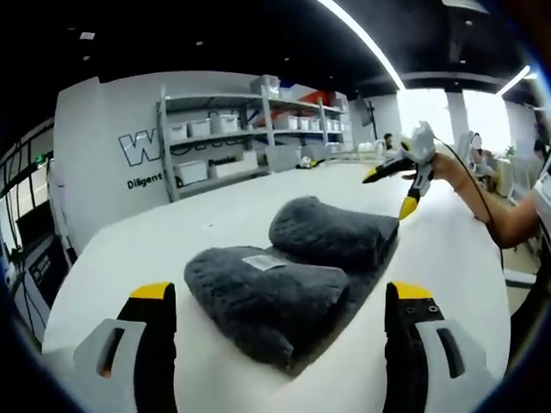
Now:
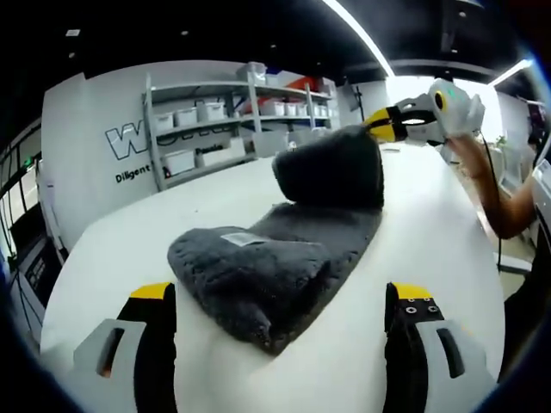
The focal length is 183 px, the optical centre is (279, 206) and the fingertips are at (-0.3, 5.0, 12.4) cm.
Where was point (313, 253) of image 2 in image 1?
[334, 279]
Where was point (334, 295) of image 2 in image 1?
[352, 319]
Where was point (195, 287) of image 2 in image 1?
[215, 310]
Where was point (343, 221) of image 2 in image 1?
[360, 243]
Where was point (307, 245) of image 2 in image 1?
[327, 270]
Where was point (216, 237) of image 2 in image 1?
[237, 259]
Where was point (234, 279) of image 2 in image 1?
[258, 304]
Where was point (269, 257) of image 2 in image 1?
[293, 283]
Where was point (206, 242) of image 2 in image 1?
[226, 264]
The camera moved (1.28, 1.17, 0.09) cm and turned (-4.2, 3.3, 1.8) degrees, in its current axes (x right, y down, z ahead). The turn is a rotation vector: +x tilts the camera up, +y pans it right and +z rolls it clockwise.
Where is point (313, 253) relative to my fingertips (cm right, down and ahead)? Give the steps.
In image 1: (334, 279)
Lens distortion: too large to triangulate
Estimated depth ≈ 16.1 cm
Right of the camera ≈ 3.1 cm
Down from the camera ≈ 4.3 cm
From the fingertips = (right, down, depth) - fingertips = (3.1, 4.3, 16.1) - (-0.3, 5.0, 12.4) = (3.4, -0.7, 3.7) cm
Between the fingers? no
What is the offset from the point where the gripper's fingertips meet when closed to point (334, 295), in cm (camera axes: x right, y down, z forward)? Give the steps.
In image 1: (352, 319)
Lens distortion: too large to triangulate
Estimated depth ≈ 15.2 cm
Right of the camera ≈ 5.2 cm
Down from the camera ≈ 8.4 cm
From the fingertips = (right, down, depth) - fingertips = (5.2, 8.4, 15.2) - (-0.3, 5.0, 12.4) = (5.5, 3.4, 2.8) cm
Between the fingers? no
